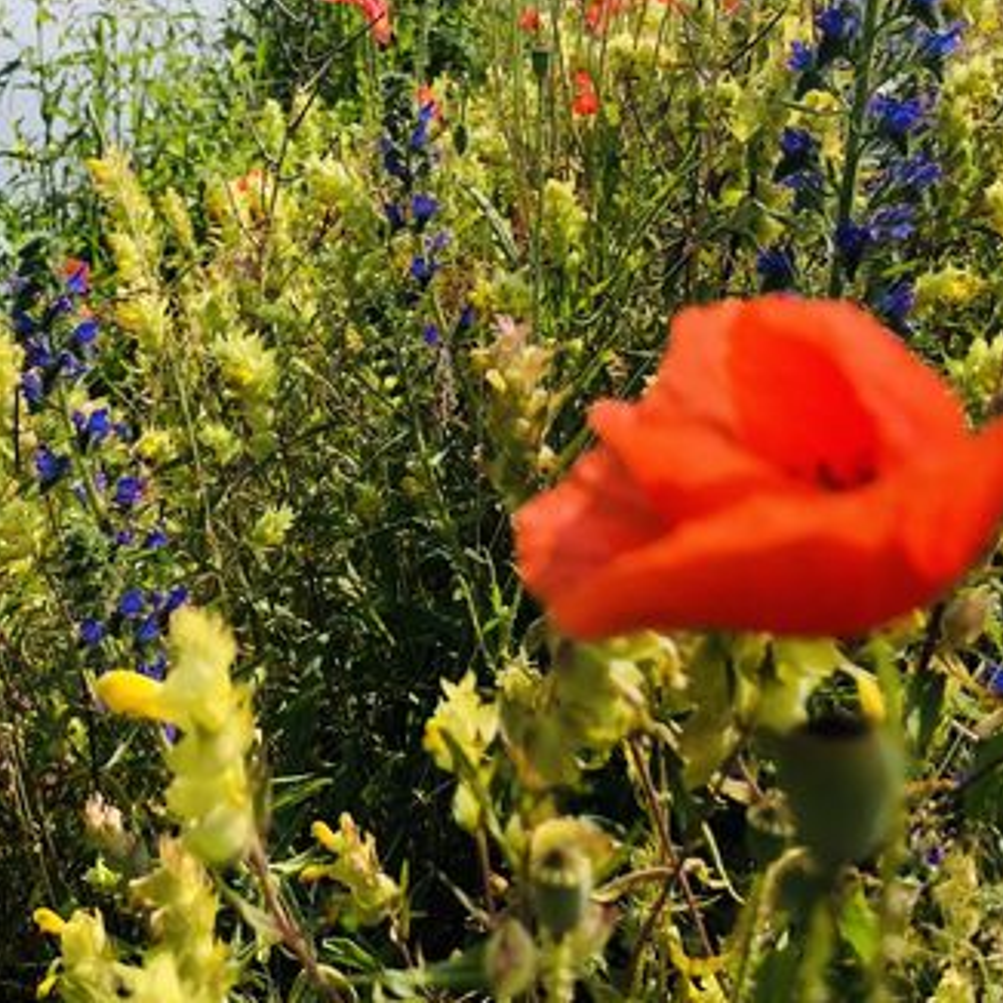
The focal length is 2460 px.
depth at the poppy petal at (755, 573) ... 27.3 cm
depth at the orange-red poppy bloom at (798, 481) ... 29.5 cm
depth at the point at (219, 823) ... 37.9 cm
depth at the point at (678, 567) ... 27.0 cm
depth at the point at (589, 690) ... 35.9 cm
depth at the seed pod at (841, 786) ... 30.9 cm
